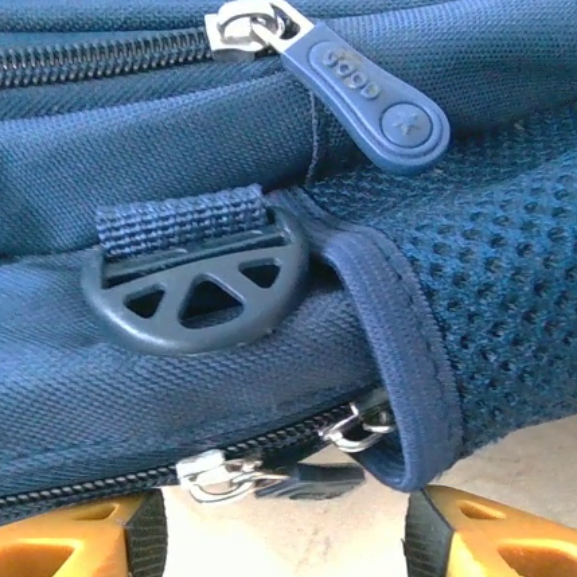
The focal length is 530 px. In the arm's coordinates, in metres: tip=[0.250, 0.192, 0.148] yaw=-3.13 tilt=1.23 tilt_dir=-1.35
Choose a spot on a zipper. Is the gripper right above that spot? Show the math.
Zipper: pixel (308, 436)
Where the gripper would land: (287, 510)
Gap right in the image ≈ 0.011 m
Gap up in the image ≈ 0.006 m
Image right, in the arm's axes = (cos(yaw), sin(yaw)) = (cos(-3.13), sin(-3.13)) = (-1.000, -0.012)
Image up, in the arm's axes = (-sin(yaw), cos(yaw)) = (0.012, -1.000)
Move = gap right · image right + gap up · image up = 0.011 · (-1.000, -0.012) + 0.006 · (0.012, -1.000) = (-0.011, -0.006) m
New position = tip + move = (0.250, 0.192) + (-0.011, -0.006) = (0.239, 0.186) m
Distance to move = √((-0.011)² + (-0.006)²) = 0.013 m
Lined up (within 0.02 m)? 0.013 < 0.02, so yes
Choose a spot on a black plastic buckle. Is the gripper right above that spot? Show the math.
Black plastic buckle: pixel (215, 295)
Where the gripper would land: (287, 510)
Gap right in the image ≈ 0.010 m, ignoring height (the point only appears left of the landing spot because of the viewpoint)
Gap up in the image ≈ 0.017 m
Image right, in the arm's axes = (cos(yaw), sin(yaw)) = (cos(-3.13), sin(-3.13)) = (-1.000, -0.012)
Image up, in the arm's axes = (-sin(yaw), cos(yaw)) = (0.012, -1.000)
Move = gap right · image right + gap up · image up = 0.010 · (-1.000, -0.012) + 0.017 · (0.012, -1.000) = (-0.010, -0.017) m
New position = tip + move = (0.250, 0.192) + (-0.010, -0.017) = (0.240, 0.175) m
Distance to move = √((-0.010)² + (-0.017)²) = 0.01972 m
Lined up (within 0.02 m)? 0.01972 < 0.02, so yes
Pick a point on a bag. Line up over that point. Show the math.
Bag: pixel (147, 256)
Where the gripper would land: (287, 510)
Gap right in the image ≈ 0.002 m
Gap up in the image ≈ 0.022 m
Image right, in the arm's axes = (cos(yaw), sin(yaw)) = (cos(-3.13), sin(-3.13)) = (-1.000, -0.012)
Image up, in the arm's axes = (-sin(yaw), cos(yaw)) = (0.012, -1.000)
Move = gap right · image right + gap up · image up = 0.002 · (-1.000, -0.012) + 0.022 · (0.012, -1.000) = (-0.002, -0.022) m
New position = tip + move = (0.250, 0.192) + (-0.002, -0.022) = (0.248, 0.170) m
Distance to move = √((-0.002)² + (-0.022)²) = 0.022 m
Lined up to begin with (within 0.02 m)? 0.022 ≥ 0.02, so no
